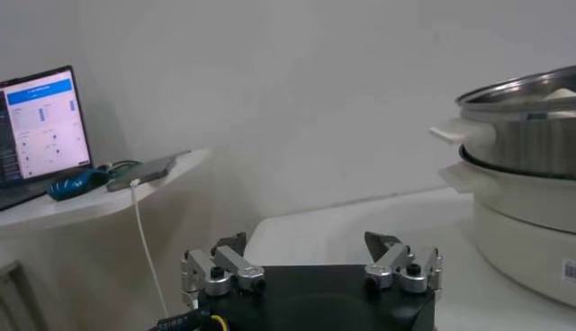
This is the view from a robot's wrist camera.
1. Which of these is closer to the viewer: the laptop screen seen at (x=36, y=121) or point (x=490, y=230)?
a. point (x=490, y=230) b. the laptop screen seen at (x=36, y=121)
a
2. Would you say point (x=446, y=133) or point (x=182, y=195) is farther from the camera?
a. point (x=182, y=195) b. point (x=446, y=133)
a
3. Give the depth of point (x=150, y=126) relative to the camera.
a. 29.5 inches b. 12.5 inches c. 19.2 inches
a
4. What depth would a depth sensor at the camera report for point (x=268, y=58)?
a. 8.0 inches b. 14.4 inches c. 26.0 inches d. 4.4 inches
c
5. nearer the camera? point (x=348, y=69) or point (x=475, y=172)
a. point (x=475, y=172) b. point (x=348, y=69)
a
